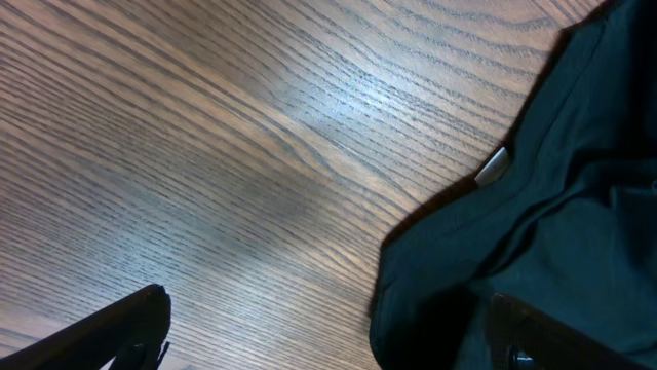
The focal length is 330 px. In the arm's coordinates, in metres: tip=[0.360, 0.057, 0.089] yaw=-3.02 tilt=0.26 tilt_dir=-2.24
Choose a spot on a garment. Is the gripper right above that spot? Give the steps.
Garment: pixel (546, 237)
Spot straight below the gripper: (296, 200)
Error right in the image ≈ 0.166 m
Error up in the image ≈ -0.032 m
Image right, in the arm's axes = (cos(yaw), sin(yaw)) = (cos(-3.02), sin(-3.02)) = (-0.993, -0.121)
Image up, in the arm's axes = (-sin(yaw), cos(yaw)) = (0.121, -0.993)
Move = error right × image right + error up × image up = 0.166 × (-0.993, -0.121) + (-0.032) × (0.121, -0.993) = (-0.169, 0.012) m
Goal = tip + move = (0.360, 0.057) + (-0.169, 0.012) = (0.191, 0.069) m
Length of the move = √((-0.169)² + 0.012²) = 0.169 m
Lined up (within 0.02 m)? 0.169 ≥ 0.02, so no
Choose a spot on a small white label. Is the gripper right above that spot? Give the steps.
Small white label: pixel (498, 163)
Spot straight below the gripper: (296, 200)
Error right in the image ≈ 0.124 m
Error up in the image ≈ 0.018 m
Image right, in the arm's axes = (cos(yaw), sin(yaw)) = (cos(-3.02), sin(-3.02)) = (-0.993, -0.121)
Image up, in the arm's axes = (-sin(yaw), cos(yaw)) = (0.121, -0.993)
Move = error right × image right + error up × image up = 0.124 × (-0.993, -0.121) + 0.018 × (0.121, -0.993) = (-0.121, -0.033) m
Goal = tip + move = (0.360, 0.057) + (-0.121, -0.033) = (0.239, 0.024) m
Length of the move = √((-0.121)² + (-0.033)²) = 0.125 m
Lined up (within 0.02 m)? 0.125 ≥ 0.02, so no
